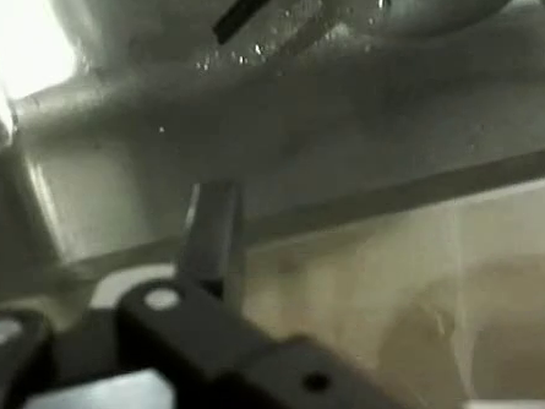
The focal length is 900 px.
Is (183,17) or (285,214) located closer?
(285,214)

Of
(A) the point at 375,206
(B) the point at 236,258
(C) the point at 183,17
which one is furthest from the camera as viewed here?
(C) the point at 183,17

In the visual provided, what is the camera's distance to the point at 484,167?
0.891 ft

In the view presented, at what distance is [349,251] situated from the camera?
0.906 ft

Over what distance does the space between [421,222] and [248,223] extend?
5.8 cm

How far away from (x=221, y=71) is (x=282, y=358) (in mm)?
362

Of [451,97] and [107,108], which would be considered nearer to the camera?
[451,97]

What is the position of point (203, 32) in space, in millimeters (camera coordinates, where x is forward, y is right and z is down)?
(446, -34, -86)

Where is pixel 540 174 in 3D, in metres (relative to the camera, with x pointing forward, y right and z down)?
(0.259, 0.078, -0.009)

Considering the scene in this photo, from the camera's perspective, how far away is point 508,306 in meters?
0.276

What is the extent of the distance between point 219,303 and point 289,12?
334 mm

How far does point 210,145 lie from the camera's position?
45.6 centimetres

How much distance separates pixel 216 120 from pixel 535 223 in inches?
8.77

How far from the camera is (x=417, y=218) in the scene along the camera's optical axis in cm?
26.8

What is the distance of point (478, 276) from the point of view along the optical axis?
0.897 ft

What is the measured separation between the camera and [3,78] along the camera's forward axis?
46.7cm

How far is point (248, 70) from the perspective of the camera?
44.6cm

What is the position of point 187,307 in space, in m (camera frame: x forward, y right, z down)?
(0.116, -0.011, 0.013)

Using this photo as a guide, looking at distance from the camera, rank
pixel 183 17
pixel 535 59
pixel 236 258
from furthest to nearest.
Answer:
pixel 183 17 → pixel 535 59 → pixel 236 258

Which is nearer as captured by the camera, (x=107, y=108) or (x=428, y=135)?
(x=428, y=135)

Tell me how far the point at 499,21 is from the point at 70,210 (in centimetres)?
23.9

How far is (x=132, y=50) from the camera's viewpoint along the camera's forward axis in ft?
1.491

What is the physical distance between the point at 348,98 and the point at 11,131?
17.6 cm
